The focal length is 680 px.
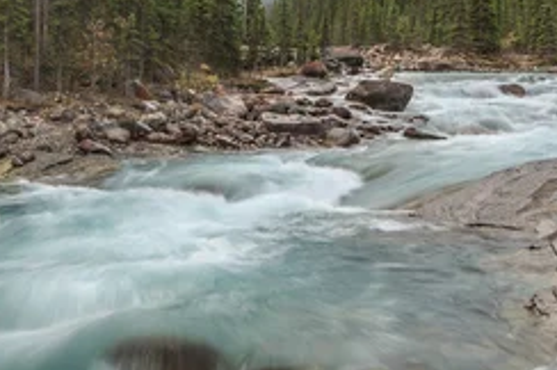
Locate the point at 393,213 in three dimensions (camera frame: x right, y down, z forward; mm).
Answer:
(2540, 663, 15881)

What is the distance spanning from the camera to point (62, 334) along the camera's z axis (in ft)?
29.0

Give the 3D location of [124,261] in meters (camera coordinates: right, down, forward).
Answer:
(-2.86, 1.41, 12.28)

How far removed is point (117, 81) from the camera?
34.8 m

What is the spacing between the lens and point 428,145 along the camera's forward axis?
1005 inches

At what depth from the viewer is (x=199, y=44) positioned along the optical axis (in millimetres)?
48783

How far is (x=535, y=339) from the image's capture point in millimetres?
8477

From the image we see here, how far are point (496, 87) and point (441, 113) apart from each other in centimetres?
1387

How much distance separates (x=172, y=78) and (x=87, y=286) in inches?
1192

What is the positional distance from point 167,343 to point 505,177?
1079 cm

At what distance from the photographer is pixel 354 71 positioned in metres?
71.4

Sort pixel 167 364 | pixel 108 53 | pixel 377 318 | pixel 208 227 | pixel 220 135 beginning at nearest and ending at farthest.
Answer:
1. pixel 167 364
2. pixel 377 318
3. pixel 208 227
4. pixel 220 135
5. pixel 108 53

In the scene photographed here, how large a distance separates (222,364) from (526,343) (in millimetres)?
3591

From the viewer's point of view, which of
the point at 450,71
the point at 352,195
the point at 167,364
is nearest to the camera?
the point at 167,364

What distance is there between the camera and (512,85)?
4644cm

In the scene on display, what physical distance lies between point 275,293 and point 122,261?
333 cm

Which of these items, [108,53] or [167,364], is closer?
[167,364]

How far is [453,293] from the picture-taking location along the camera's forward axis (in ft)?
33.9

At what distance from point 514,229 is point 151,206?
333 inches

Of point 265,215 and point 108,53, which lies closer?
point 265,215

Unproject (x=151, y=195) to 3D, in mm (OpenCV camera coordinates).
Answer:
(-3471, 287, 18195)

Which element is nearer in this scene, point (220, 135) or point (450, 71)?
point (220, 135)

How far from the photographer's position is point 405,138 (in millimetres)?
27586
